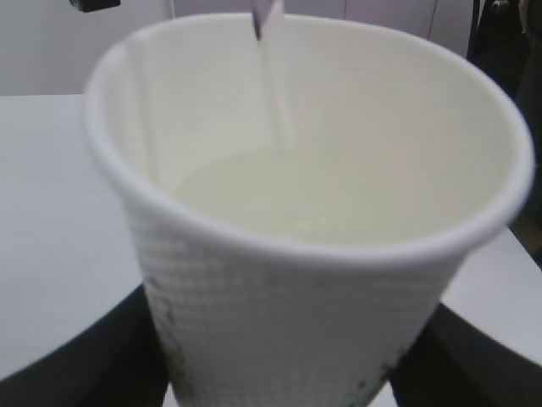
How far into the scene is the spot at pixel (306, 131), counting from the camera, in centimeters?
12.6 cm.

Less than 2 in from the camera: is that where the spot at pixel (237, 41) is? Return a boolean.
False

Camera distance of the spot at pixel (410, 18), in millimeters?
1136 mm.

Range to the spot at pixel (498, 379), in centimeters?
6.7 cm.

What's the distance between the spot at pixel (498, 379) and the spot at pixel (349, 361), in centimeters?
2.4 cm.

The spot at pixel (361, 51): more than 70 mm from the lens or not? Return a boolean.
True

